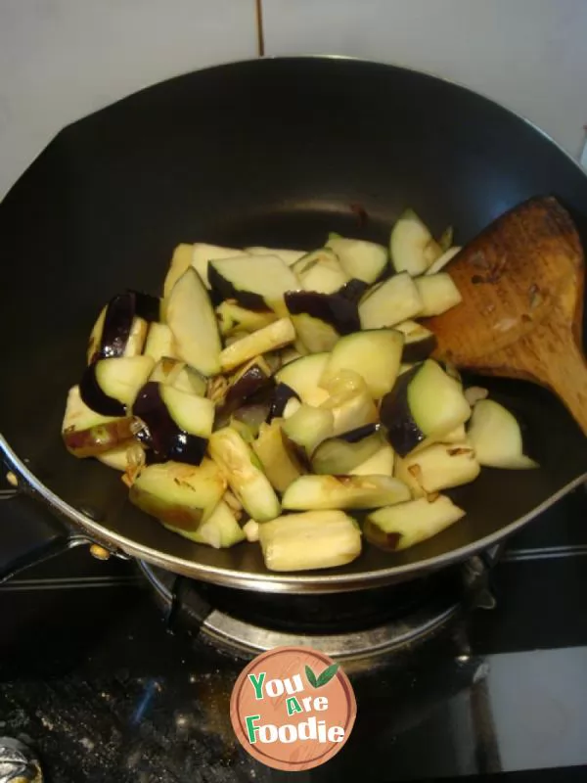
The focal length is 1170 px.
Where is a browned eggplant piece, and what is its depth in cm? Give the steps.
Pixel: (423, 406)
Opposite edges: (387, 437), (454, 379)
Size in the image = √((454 − 387)² + (437 − 379)²) = 89 px
Physical size ≈ 4.5 cm
Distance from the camera = focal length × physical size ÷ size in the image = 1170 × 4.5 ÷ 89 = 59.2 cm
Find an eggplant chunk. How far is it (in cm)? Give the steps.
Pixel: (343, 492)
Opposite edges: (283, 496), (409, 490)
Size in the image = √((409 − 283)² + (496 − 490)²) = 126 px
Physical size ≈ 6.2 cm
Distance from the camera = focal length × physical size ÷ size in the image = 1170 × 6.2 ÷ 126 = 57.6 cm
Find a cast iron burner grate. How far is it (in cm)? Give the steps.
Pixel: (324, 612)
Opposite edges: (165, 615), (491, 606)
Size in the image = √((491 − 165)² + (615 − 606)²) = 326 px
Physical size ≈ 16.4 cm
Distance from the camera = focal length × physical size ÷ size in the image = 1170 × 16.4 ÷ 326 = 58.9 cm
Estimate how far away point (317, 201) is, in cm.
72.1
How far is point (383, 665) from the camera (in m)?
0.58
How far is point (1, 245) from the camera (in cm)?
62.2
